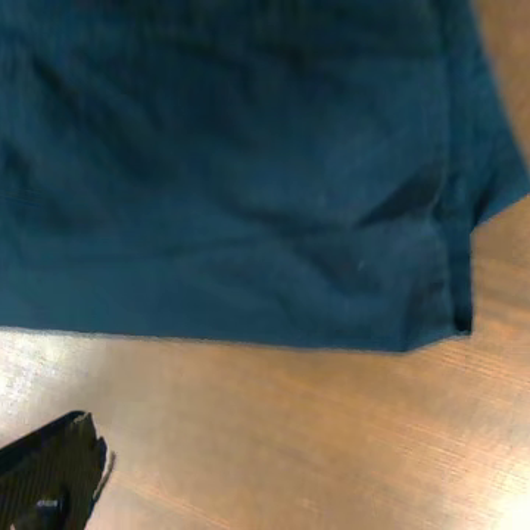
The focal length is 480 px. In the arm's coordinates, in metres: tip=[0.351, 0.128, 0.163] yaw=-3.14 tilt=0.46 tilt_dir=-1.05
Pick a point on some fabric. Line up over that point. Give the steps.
Fabric: at (195, 168)
Where the gripper would land: (396, 319)
Offset right in the picture: about -0.116 m
Offset up in the picture: about 0.083 m
Picture right, in the arm's axes = (cos(yaw), sin(yaw)) = (cos(-3.14), sin(-3.14)) = (-1.000, -0.002)
Picture up, in the arm's axes = (-sin(yaw), cos(yaw)) = (0.002, -1.000)
Move = offset right * picture right + offset up * picture up = -0.116 * (-1.000, -0.002) + 0.083 * (0.002, -1.000) = (0.116, -0.083) m
New position = tip + move = (0.351, 0.128) + (0.116, -0.083) = (0.467, 0.045) m
Distance to move = sqrt(0.116^2 + (-0.083)^2) = 0.143 m
Lined up before the move (within 0.02 m)? 0.143 >= 0.02, so no
